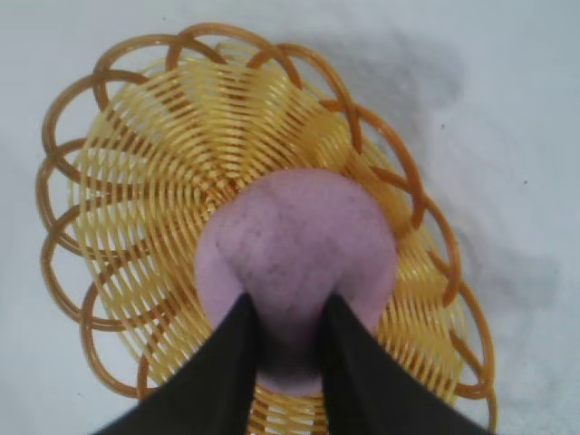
Estimate how far the point at <44, 169> lies from the point at <526, 110> in the physical scene. Use centimetres. No need to be exact.
About 16cm.
Estimate depth: the point at <526, 110>. Use centimetres. No need to be exact.
About 16cm.
i need the depth for the point at <332, 144>
Use centimetres. No need to be exact.
About 15cm.
Identify whichever of the point at <129, 67> and the point at <44, 169> lies farther from the camera.
The point at <129, 67>.
Please report the distance between the lens and the point at <243, 294>. Use centimetres. No need to be exact.
About 12cm.
how far is the point at <451, 309> from the point at <243, 294> in real life
Use centimetres. No need to be exact.
About 7cm.
